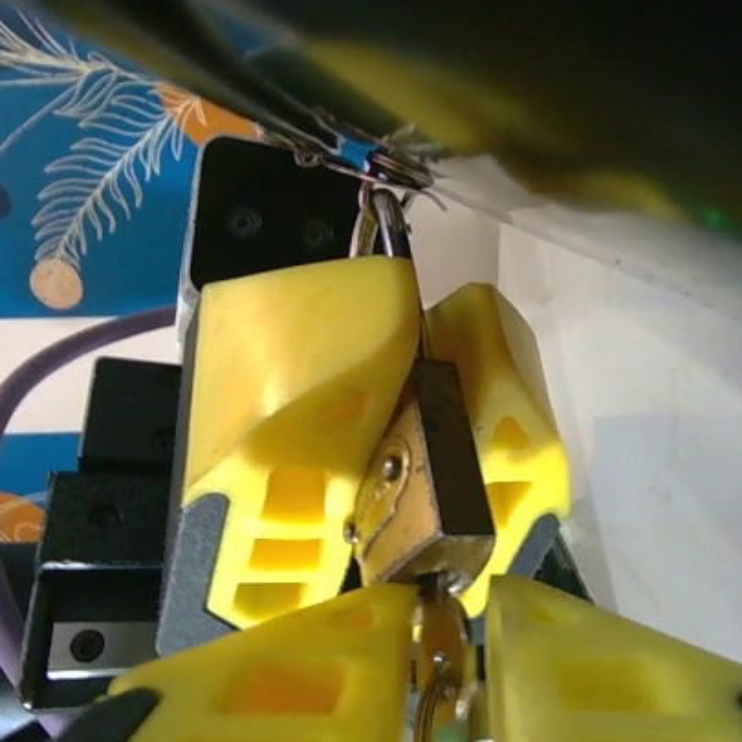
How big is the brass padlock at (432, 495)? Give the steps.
Actual size ~ 2.3 cm
Edge pixels: (406, 580), (463, 398)
Apparent size = sqrt((463 - 406)**2 + (580 - 398)**2) = 191 px
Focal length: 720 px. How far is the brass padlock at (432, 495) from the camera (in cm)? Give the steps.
Depth = focal length * actual size / apparent size = 720 * 2.3 / 191 = 8.7 cm
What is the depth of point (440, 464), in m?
0.085
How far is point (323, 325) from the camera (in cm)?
9.2
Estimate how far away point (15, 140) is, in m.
0.662
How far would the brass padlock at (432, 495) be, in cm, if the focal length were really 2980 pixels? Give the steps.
Depth = focal length * actual size / apparent size = 2980 * 2.3 / 191 = 35.9 cm
